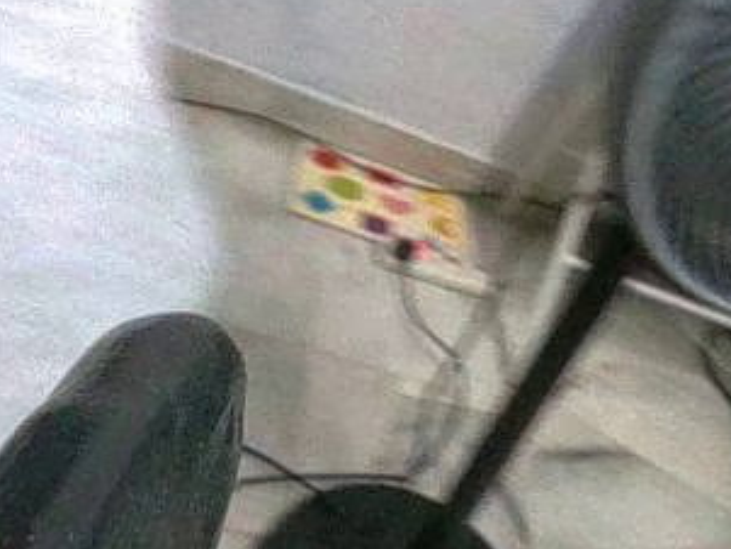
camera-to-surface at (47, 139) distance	201 millimeters.
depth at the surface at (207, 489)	95 millimeters.
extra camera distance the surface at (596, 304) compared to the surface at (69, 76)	520 millimeters.
